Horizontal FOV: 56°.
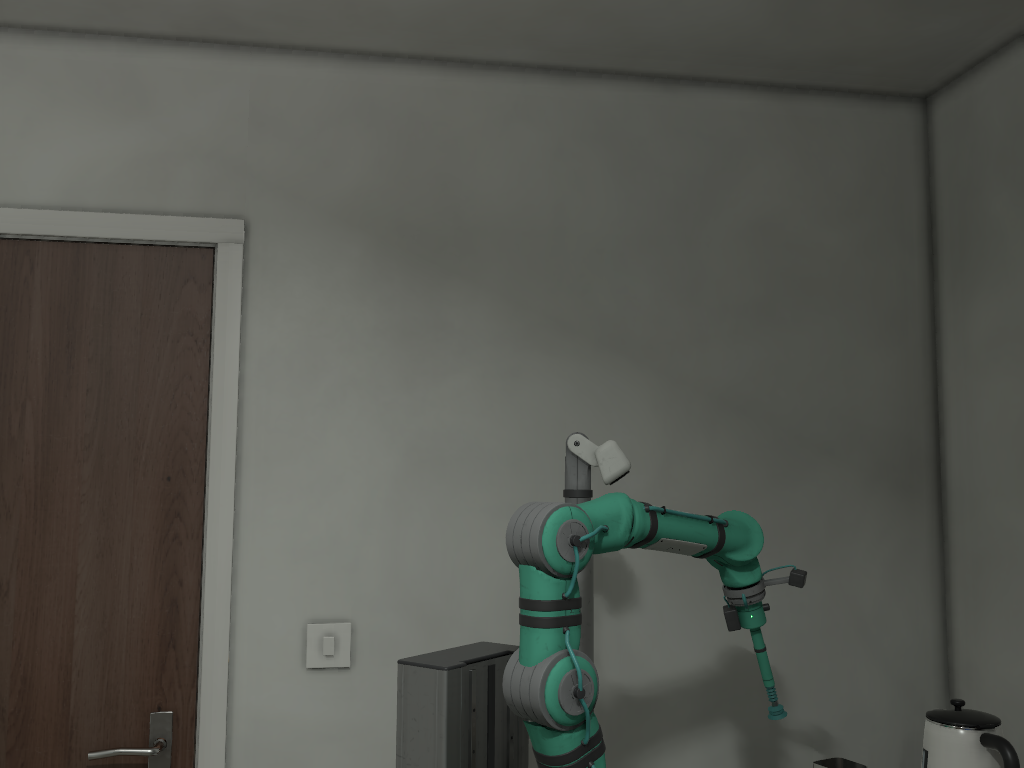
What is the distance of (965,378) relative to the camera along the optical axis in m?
2.070

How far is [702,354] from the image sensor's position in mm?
2084

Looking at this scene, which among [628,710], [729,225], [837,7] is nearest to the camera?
[837,7]

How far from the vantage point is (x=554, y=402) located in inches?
79.54

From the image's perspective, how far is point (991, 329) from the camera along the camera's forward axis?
1989 mm

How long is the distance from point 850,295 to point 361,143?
112.9 cm

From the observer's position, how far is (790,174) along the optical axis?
2161 millimetres

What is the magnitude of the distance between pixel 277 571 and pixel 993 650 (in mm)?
1460

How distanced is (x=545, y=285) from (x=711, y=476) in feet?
1.783

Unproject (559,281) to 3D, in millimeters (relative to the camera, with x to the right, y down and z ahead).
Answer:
(102, -219, 2048)

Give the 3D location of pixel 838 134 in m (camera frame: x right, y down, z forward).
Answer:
(0.746, -0.570, 2.190)

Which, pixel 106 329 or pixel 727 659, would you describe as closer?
pixel 106 329

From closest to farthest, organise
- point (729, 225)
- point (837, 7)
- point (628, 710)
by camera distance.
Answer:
point (837, 7) < point (628, 710) < point (729, 225)

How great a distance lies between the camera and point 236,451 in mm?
1904

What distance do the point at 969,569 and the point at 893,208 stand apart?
0.818m

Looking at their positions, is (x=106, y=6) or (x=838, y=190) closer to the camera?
(x=106, y=6)

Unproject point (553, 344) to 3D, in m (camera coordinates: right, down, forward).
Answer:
(0.088, -0.084, 2.032)

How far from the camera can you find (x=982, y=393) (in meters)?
2.012

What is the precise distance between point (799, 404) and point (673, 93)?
745 millimetres

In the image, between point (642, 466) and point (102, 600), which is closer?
point (102, 600)

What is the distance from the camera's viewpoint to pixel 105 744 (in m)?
1.819

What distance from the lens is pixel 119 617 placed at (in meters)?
1.845

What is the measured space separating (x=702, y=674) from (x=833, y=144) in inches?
47.88
